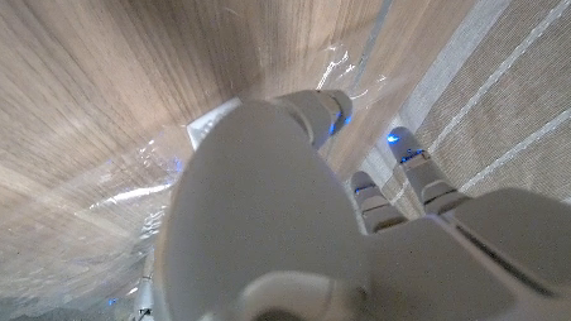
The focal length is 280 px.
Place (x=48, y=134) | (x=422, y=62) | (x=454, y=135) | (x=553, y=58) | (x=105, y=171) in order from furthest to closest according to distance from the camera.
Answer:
(x=454, y=135) → (x=422, y=62) → (x=553, y=58) → (x=105, y=171) → (x=48, y=134)

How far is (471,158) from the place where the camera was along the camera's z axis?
633mm

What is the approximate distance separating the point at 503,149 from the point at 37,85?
681 millimetres

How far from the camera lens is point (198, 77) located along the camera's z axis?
204 mm

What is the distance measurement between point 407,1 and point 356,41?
0.229 ft

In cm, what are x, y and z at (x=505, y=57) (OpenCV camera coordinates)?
(34.3, -14.8, 48.6)

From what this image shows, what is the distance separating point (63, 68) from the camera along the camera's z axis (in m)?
0.135

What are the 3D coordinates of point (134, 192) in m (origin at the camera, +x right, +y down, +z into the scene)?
(-0.145, 0.028, 0.254)

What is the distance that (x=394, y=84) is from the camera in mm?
544

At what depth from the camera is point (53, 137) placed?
0.158 metres

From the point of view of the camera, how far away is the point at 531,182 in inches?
21.83

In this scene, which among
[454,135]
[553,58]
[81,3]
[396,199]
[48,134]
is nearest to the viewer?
[81,3]

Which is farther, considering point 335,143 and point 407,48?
point 335,143

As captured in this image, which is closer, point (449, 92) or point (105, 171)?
point (105, 171)

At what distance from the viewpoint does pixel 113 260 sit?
0.329 metres

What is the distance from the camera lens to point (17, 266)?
0.718ft

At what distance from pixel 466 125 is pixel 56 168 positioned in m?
0.672

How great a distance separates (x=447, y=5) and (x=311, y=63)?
25.3cm

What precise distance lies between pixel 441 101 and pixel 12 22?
674 millimetres

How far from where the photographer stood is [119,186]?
233 mm

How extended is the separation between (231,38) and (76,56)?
0.323 ft

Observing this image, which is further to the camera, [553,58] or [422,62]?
[422,62]

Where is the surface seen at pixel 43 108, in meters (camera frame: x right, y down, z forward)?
(-0.134, -0.027, 0.141)
